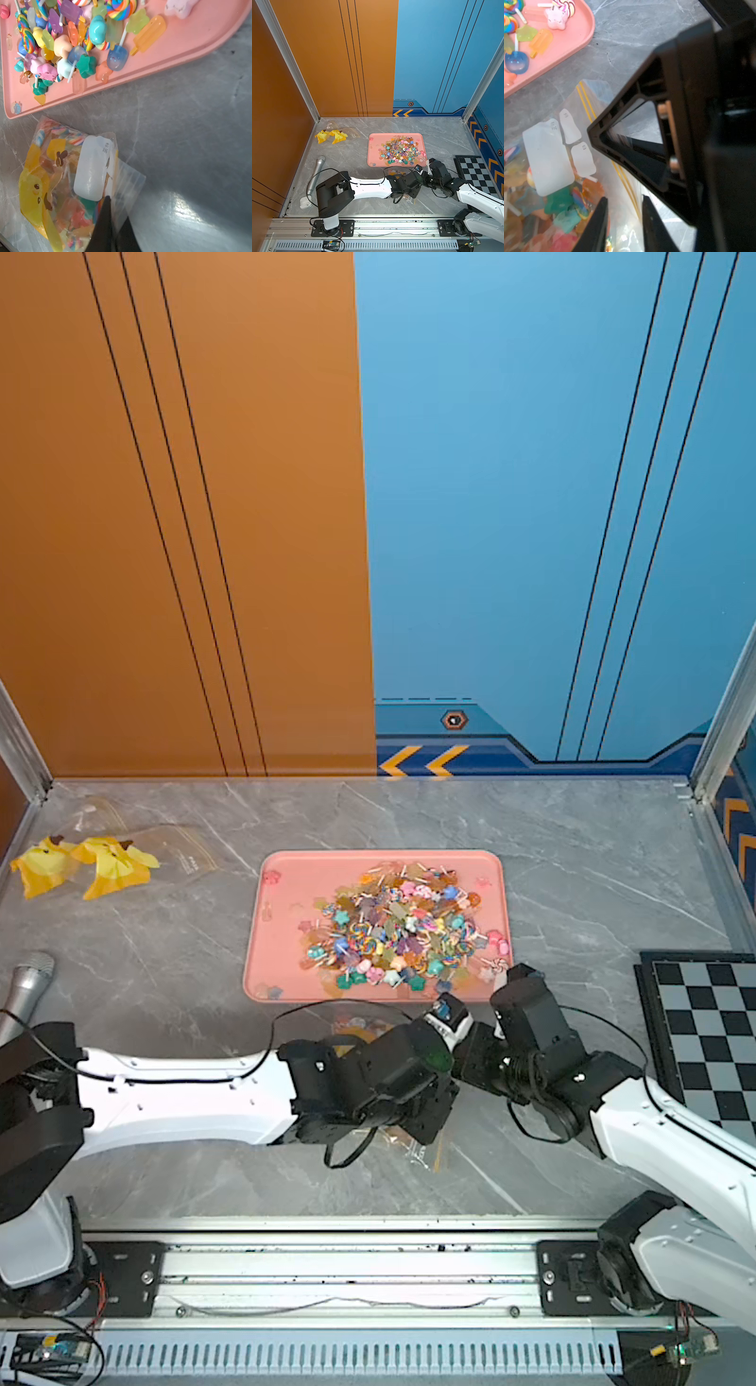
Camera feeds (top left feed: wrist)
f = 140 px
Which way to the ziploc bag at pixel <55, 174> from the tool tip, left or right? left
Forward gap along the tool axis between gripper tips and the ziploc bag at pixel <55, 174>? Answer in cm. 5.3 cm
